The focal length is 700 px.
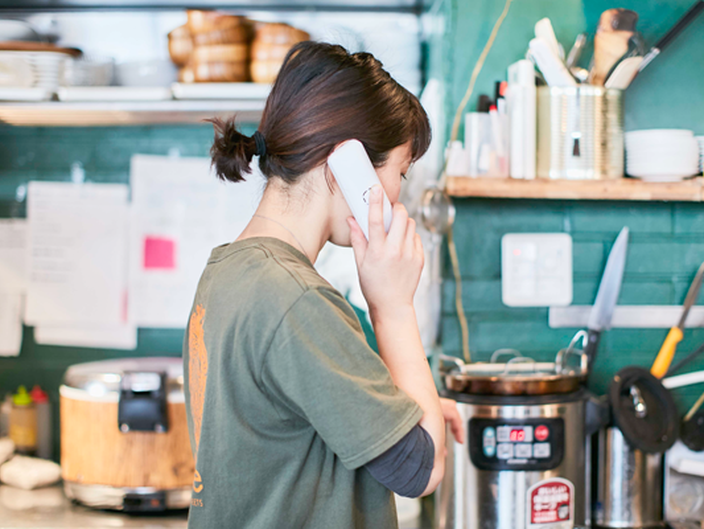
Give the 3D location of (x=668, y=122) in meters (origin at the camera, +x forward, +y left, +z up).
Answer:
(1.60, -0.74, 0.33)

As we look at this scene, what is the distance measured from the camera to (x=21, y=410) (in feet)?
5.99

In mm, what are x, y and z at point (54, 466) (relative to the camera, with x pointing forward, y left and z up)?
(1768, 737, -500)

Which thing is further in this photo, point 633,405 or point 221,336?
point 633,405

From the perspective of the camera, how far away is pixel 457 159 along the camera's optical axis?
58.2 inches

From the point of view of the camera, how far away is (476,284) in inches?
62.8

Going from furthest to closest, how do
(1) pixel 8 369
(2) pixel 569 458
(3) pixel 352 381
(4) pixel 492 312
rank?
(1) pixel 8 369 > (4) pixel 492 312 > (2) pixel 569 458 > (3) pixel 352 381

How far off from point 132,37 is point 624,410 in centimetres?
155

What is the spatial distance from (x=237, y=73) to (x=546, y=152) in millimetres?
753

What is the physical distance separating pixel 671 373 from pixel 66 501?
1.44 meters

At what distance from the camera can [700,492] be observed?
60.9 inches

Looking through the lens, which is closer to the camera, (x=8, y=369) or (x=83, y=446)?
(x=83, y=446)

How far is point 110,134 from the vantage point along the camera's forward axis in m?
1.90

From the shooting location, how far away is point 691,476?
154cm

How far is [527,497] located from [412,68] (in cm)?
115

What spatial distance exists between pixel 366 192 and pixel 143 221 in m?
1.24

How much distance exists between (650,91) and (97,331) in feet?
4.99

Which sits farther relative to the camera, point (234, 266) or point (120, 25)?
point (120, 25)

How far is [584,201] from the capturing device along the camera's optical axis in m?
1.60

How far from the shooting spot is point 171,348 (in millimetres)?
1902

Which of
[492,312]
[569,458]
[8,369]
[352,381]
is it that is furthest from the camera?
[8,369]

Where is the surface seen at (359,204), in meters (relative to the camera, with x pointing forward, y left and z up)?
(0.81, -0.01, 0.07)

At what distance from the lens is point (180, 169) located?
6.23 feet
